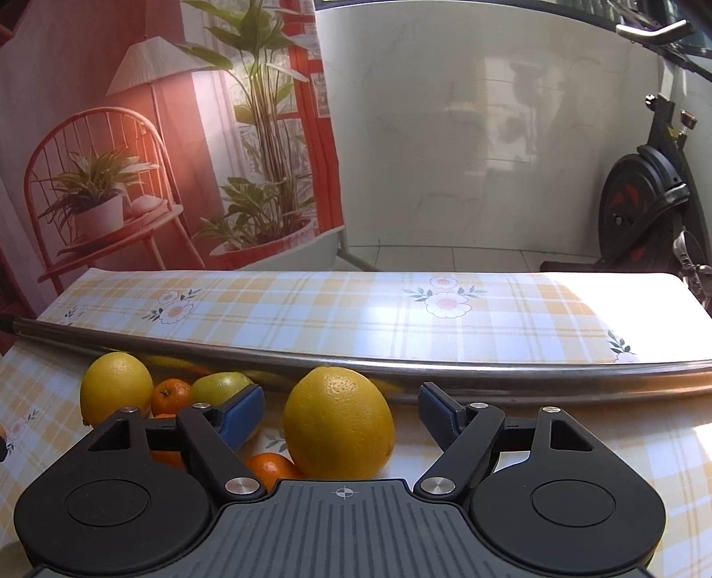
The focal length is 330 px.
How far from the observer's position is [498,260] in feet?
3.888

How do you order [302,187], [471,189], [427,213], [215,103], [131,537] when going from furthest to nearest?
[427,213] → [471,189] → [302,187] → [215,103] → [131,537]

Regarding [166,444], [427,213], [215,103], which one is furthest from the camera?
[427,213]

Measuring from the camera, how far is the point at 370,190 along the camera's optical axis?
118.8cm

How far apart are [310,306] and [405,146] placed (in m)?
0.998

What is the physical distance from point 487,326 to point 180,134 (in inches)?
32.45

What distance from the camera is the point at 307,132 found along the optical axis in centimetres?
87.1

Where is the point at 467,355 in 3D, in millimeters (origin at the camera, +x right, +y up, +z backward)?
(91, -31, -224)

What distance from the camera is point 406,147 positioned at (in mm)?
1069

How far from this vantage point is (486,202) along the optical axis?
3.716 feet

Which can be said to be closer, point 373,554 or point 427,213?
point 373,554

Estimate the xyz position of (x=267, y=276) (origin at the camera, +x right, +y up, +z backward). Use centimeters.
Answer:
(-7.9, 3.7, -35.4)

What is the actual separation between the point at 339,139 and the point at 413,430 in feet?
3.712

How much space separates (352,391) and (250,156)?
856 mm

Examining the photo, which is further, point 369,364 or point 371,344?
point 371,344

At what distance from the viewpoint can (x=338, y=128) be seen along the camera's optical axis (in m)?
1.059

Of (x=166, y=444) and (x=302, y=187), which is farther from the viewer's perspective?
(x=302, y=187)

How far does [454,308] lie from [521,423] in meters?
0.194

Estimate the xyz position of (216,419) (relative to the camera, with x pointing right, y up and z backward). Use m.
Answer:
(-0.039, -0.034, -0.097)

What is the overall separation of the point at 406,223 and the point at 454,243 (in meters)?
0.211

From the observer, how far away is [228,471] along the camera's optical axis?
62 mm

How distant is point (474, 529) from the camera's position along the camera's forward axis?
45mm

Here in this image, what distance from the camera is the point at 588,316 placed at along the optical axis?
0.233 metres
